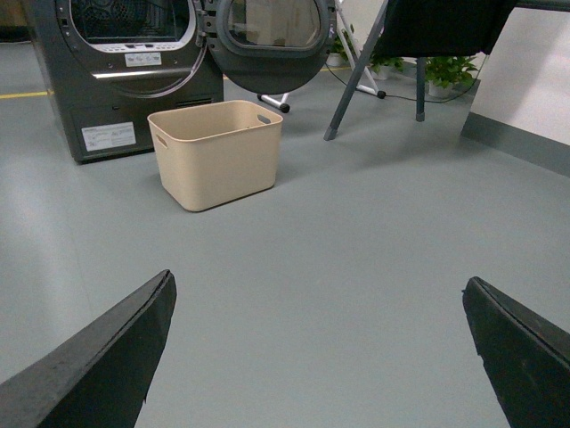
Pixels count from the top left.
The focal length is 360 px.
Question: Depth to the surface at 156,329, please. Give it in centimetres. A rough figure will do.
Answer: 9 centimetres

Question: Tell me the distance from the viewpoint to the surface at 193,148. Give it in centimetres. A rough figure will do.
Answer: 101 centimetres

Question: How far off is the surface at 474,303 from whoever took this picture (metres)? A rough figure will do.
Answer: 0.09 metres

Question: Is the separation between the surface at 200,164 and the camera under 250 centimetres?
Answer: yes

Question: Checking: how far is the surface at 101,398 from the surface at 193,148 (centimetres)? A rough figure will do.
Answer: 100 centimetres

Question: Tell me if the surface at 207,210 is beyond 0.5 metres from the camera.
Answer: yes

